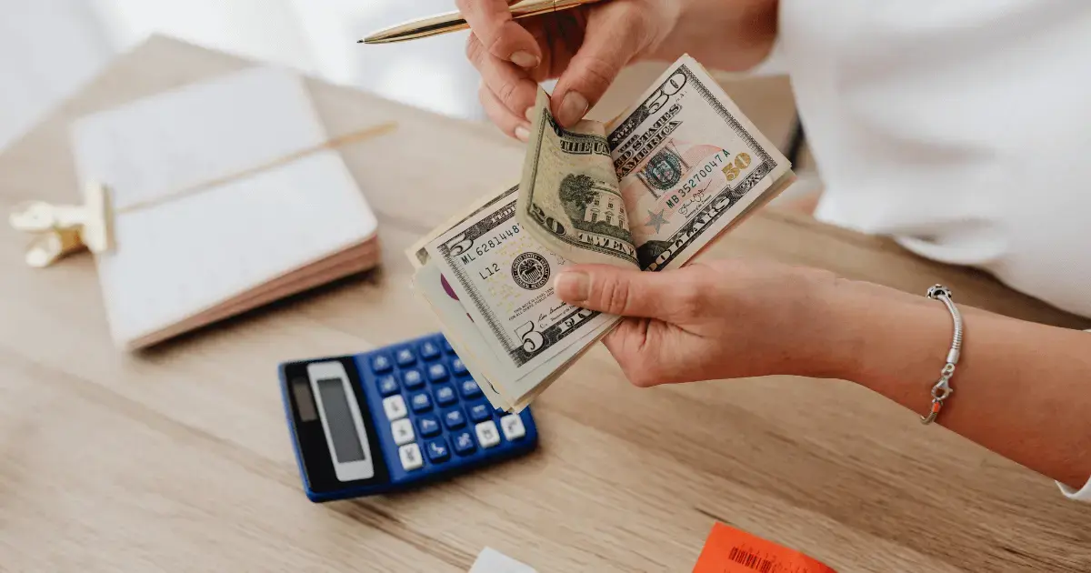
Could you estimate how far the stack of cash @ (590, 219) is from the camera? Maybe 46.6 centimeters.
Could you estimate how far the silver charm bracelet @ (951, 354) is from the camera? Maybe 44.9 centimeters.
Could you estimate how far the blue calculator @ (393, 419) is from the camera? Maybe 48.2 centimeters.
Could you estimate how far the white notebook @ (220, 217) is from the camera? Maybe 55.6 centimeters.
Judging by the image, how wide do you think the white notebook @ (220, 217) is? 14.9 centimeters wide.
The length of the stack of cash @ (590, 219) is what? Best guess, 17.6 centimeters.
